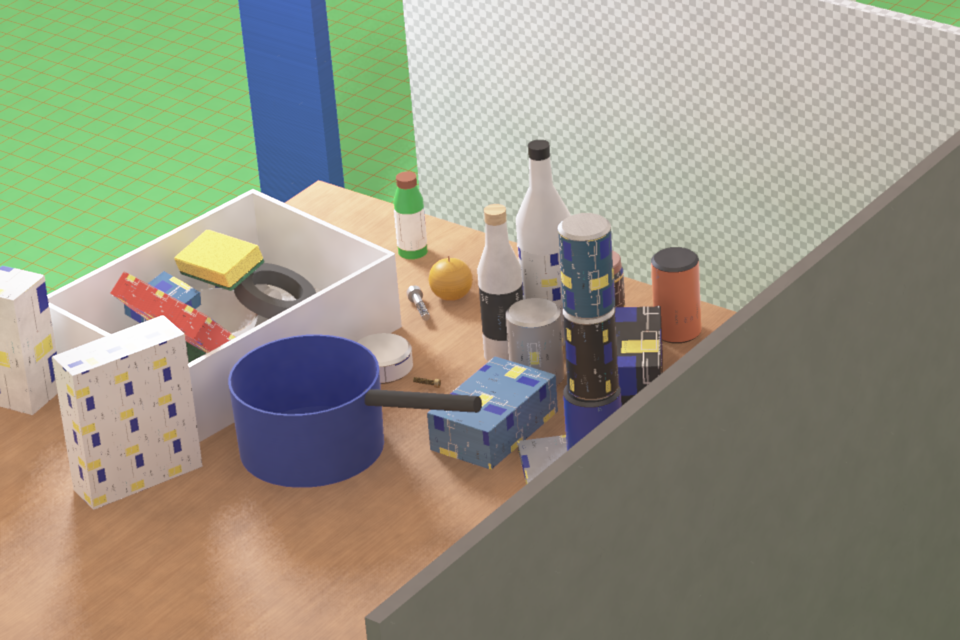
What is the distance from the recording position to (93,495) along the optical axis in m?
4.130

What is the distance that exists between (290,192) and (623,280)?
6.877 ft

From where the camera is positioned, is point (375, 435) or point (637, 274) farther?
point (637, 274)

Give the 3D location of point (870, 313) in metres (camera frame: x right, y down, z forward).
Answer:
(0.489, -0.008, 3.962)

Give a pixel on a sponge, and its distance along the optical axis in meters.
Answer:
(219, 260), 4.444 meters

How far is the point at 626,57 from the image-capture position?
470.9 centimetres

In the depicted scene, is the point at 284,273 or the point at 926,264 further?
the point at 284,273

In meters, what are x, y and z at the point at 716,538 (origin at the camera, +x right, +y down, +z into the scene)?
(0.284, 0.262, 3.792)

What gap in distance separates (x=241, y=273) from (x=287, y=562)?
1.880 feet

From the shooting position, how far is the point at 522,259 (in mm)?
4354

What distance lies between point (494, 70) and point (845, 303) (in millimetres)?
1139

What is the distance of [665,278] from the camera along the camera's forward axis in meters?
4.339

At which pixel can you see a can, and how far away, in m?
[536,336], 4.262 m

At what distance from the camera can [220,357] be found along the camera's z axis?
166.82 inches

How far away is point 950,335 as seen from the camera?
416.9cm

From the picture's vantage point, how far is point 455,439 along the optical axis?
164.10 inches

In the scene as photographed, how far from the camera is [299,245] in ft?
14.999

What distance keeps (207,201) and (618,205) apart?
6.418 feet
